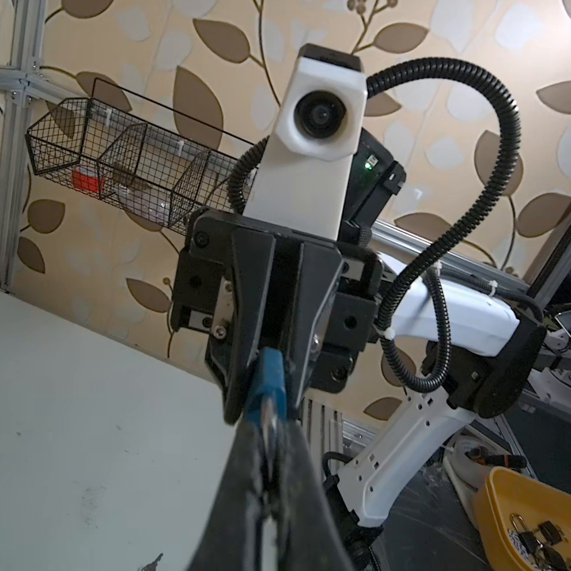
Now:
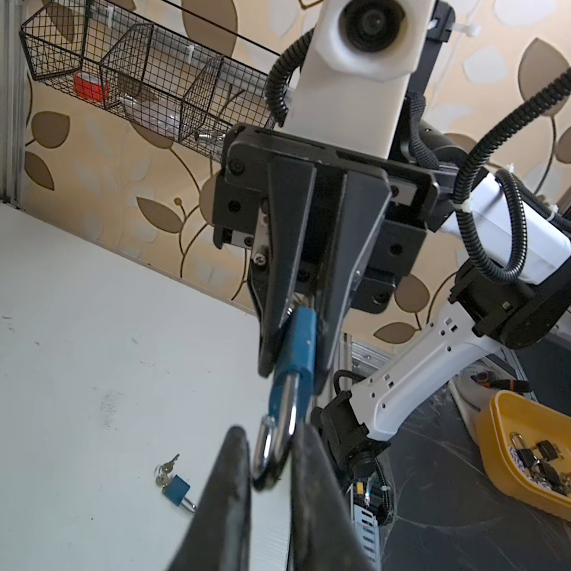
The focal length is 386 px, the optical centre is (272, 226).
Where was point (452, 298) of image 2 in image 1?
[425, 370]
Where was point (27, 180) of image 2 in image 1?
[19, 264]
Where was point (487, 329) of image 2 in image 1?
[460, 400]
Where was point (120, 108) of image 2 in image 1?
[113, 197]
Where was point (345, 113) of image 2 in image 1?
moved
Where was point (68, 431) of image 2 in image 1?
[45, 532]
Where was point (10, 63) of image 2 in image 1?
[12, 157]
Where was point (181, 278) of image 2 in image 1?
[167, 358]
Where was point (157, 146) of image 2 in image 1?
[147, 229]
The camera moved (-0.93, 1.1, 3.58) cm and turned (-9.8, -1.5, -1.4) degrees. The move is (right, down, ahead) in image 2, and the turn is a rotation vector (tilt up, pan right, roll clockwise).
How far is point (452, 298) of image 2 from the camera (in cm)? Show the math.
In image 1: (425, 370)
Lens distortion: small, but non-square pixels can throw off triangulation
Depth by eye ≈ 46.6 cm
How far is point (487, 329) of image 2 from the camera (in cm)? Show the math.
In image 1: (460, 400)
Lens distortion: small, but non-square pixels can throw off triangulation
Depth by eye ≈ 42.5 cm
